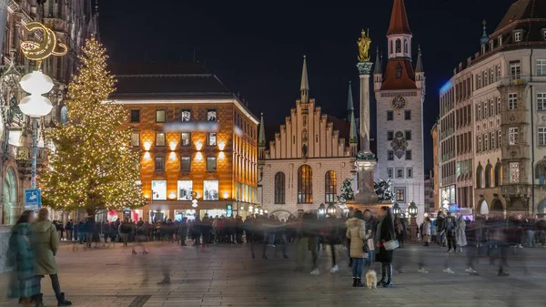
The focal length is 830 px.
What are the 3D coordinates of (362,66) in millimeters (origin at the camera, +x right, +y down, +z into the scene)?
(6200, -6043, 57531)

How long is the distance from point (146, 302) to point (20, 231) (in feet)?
8.61

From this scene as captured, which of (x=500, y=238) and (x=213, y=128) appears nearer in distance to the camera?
(x=500, y=238)

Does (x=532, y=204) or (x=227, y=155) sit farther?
(x=227, y=155)

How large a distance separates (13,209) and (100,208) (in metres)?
5.38

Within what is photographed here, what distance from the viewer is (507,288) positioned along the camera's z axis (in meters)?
16.7

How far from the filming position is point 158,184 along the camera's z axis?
77.1 metres

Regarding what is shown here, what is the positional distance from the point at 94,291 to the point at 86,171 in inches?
1152

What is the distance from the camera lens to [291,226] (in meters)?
28.0

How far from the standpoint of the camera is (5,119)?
3991cm

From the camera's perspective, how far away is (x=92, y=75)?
46406 mm

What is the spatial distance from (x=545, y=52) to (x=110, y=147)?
3555cm

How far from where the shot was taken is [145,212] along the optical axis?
75562 mm

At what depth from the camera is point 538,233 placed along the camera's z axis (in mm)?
44969

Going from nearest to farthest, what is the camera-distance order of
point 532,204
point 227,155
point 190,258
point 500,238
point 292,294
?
1. point 292,294
2. point 500,238
3. point 190,258
4. point 532,204
5. point 227,155

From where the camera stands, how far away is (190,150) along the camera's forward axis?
253 ft

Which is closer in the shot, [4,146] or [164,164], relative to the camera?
[4,146]

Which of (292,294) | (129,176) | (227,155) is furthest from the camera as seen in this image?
(227,155)

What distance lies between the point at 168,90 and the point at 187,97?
2.34 metres

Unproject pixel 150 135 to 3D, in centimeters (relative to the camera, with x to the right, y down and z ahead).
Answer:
(-1139, -169, 7738)

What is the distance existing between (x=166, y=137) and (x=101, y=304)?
210ft

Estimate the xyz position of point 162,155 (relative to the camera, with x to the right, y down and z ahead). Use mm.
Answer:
(-10270, 169, 77250)

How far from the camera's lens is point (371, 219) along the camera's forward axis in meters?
22.1
